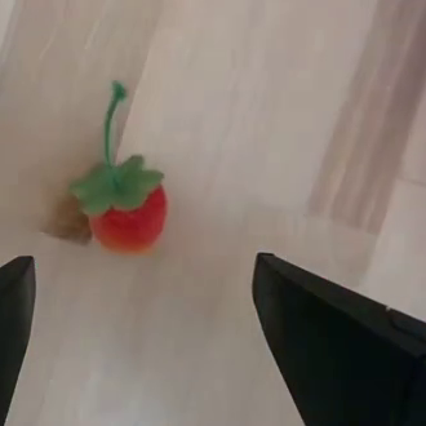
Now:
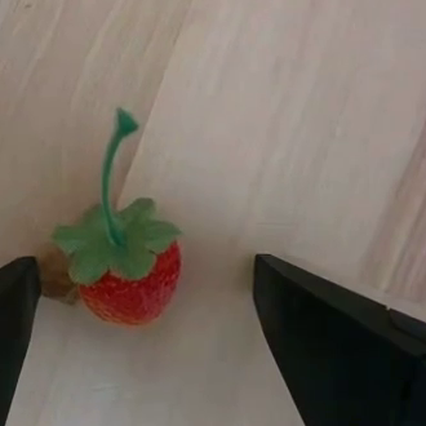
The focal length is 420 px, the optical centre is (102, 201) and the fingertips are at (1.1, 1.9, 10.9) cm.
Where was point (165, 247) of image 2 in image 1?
[153, 189]
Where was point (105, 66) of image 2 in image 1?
[99, 52]
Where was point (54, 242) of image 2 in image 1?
[69, 191]
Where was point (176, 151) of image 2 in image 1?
[159, 119]
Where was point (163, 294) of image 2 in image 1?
[155, 226]
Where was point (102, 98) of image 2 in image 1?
[98, 77]
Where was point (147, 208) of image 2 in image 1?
[139, 162]
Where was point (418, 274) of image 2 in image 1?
[353, 204]
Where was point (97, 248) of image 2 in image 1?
[102, 192]
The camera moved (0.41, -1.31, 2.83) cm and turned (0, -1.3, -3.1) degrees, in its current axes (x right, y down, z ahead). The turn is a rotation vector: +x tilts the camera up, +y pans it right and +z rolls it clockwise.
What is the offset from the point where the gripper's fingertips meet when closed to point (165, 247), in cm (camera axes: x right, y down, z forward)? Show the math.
In image 1: (153, 189)
Lens distortion: small
Without the rotation = (153, 189) rotated by (0, 1.3, 3.1) degrees = (163, 192)
Disparity in y = 192 - 247 = -55 px
Pixels from centre = 192 - 201 = -9 px
Depth = (focal length * move down - pixels from centre * move ahead) / disparity = (420 * (-1.31) - (-9) * 2.83) / (-55) = (-550.2 - (-25.47)) / (-55) = -524.73 / (-55) = 9.5 cm
Right of the camera = (x - centre x) * depth / focal length = (165 - 102) * 9.5 / 420 = 1.4 cm
Down from the camera = (y - centre y) * depth / focal length = (247 - 201) * 9.5 / 420 = 1.0 cm
From the fingertips = (right, down, depth) - fingertips = (1.4, 1.0, 9.5) - (1.1, 1.9, 10.9) = (0.3, -0.9, -1.4) cm
Is that point where the fingertips would close? maybe
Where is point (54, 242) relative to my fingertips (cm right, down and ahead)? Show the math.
In image 1: (69, 191)
Lens distortion: small
Without the rotation = (69, 191) rotated by (0, 1.3, 3.1) degrees = (79, 190)
Disparity in y = 190 - 242 = -52 px
Pixels from centre = 190 - 201 = -11 px
Depth = (focal length * move down - pixels from centre * move ahead) / disparity = (420 * (-1.31) - (-11) * 2.83) / (-52) = (-550.2 - (-31.13)) / (-52) = -519.07 / (-52) = 10.0 cm
Right of the camera = (x - centre x) * depth / focal length = (54 - 102) * 10.0 / 420 = -1.1 cm
Down from the camera = (y - centre y) * depth / focal length = (242 - 201) * 10.0 / 420 = 1.0 cm
From the fingertips = (right, down, depth) - fingertips = (-1.1, 1.0, 10.0) - (1.1, 1.9, 10.9) = (-2.2, -0.9, -0.9) cm
Is that point where the fingertips would close? maybe
